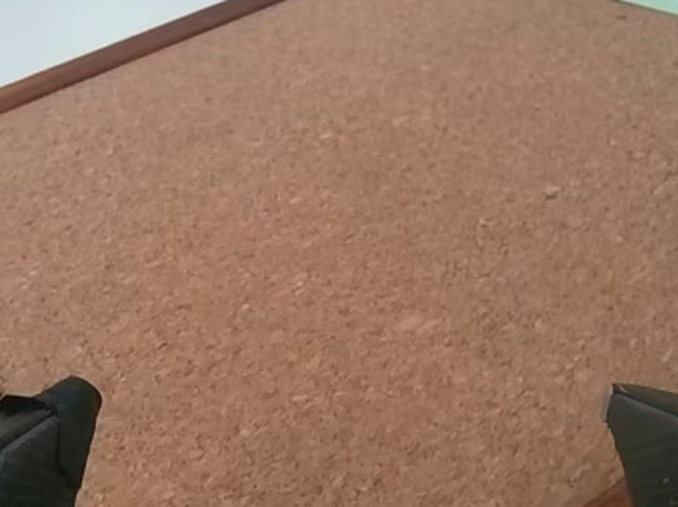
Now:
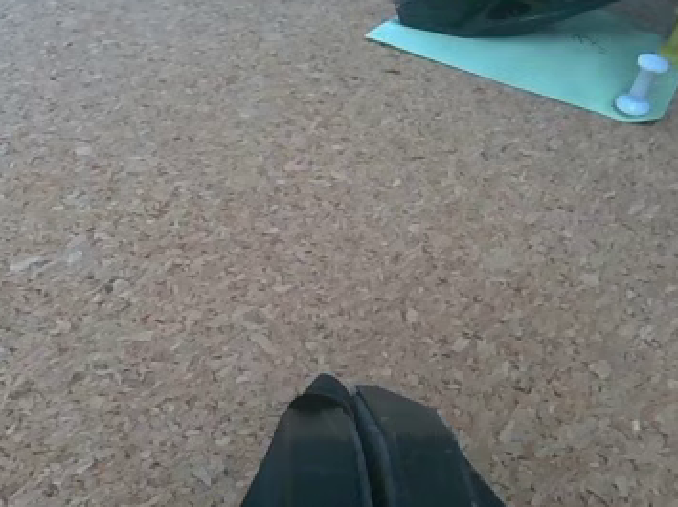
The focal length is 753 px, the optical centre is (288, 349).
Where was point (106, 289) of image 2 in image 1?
[444, 131]
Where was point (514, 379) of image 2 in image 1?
[668, 169]
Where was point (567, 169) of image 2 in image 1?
out of view
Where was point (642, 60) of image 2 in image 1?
out of view
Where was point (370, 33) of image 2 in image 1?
out of view
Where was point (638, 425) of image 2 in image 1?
out of view
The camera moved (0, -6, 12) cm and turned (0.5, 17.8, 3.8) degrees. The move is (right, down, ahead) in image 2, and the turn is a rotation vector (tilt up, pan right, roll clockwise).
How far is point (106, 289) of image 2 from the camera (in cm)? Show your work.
Match in image 1: (444, 131)
Lens distortion: small
With the camera's turn undone = (444, 131) rotated by (-0.5, -17.8, -3.8) degrees = (193, 139)
Parallax in y = 139 - 289 = -150 px
Pixels from centre = 139 - 349 = -210 px
Depth = (focal length * move down - pixels from centre * move ahead) / parallax = (753 * (-6) - (-210) * 12) / (-150) = (-4518 - (-2520)) / (-150) = -1998 / (-150) = 13.3 cm
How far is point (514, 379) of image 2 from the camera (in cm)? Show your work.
Match in image 1: (668, 169)
Lens distortion: small
With the camera's turn undone = (668, 169) rotated by (-0.5, -17.8, -3.8) degrees = (396, 177)
Parallax in y = 177 - 379 = -202 px
Pixels from centre = 177 - 349 = -172 px
Depth = (focal length * move down - pixels from centre * move ahead) / parallax = (753 * (-6) - (-172) * 12) / (-202) = (-4518 - (-2064)) / (-202) = -2454 / (-202) = 12.1 cm
